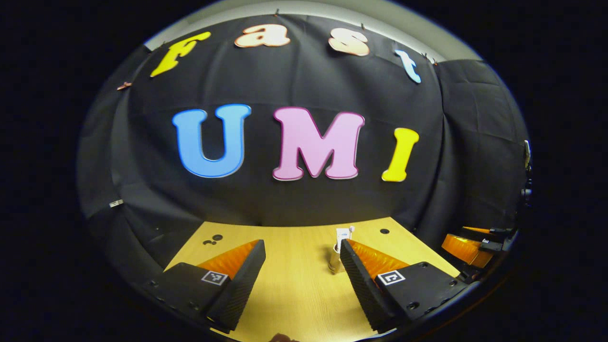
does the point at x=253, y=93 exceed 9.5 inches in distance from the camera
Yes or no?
Yes.

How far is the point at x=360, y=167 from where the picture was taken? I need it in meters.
0.634 meters.

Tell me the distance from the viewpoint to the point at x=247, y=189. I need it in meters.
0.599 meters.

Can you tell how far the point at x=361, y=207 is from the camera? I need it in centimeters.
71.8 centimeters.

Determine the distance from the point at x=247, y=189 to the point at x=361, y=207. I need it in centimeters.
55.2 centimeters.

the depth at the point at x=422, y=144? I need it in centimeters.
64.9 centimeters.

